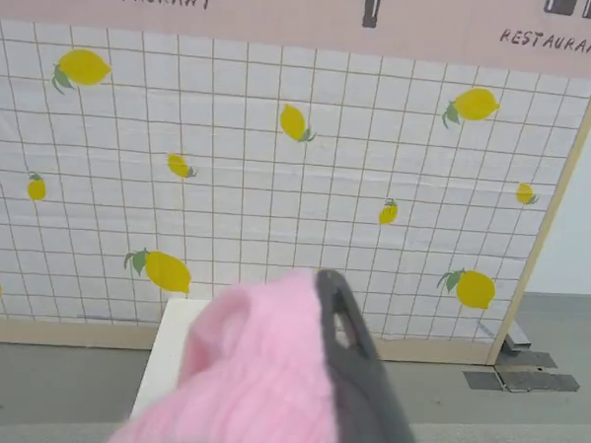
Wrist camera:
What distance is point (x=582, y=361) from the camera at? Round it. Don't use digits.
=> one hundred six centimetres
How distant is point (x=384, y=110) from point (x=87, y=171)? Round it. Don't use digits.
=> forty-eight centimetres
Please report the distance between the lens and point (x=166, y=355). Round it. Don't use digits.
=> seventy-seven centimetres
Is distance camera to point (x=197, y=110) smaller than 46 centimetres? Reply YES or NO.
=> NO
How far is point (x=87, y=171) from me, looking through this camera? Round it. Don't use digits.
=> seventy-seven centimetres
How far back from the lens is point (x=487, y=255)? Round it. Don't use digits.
=> eighty-nine centimetres
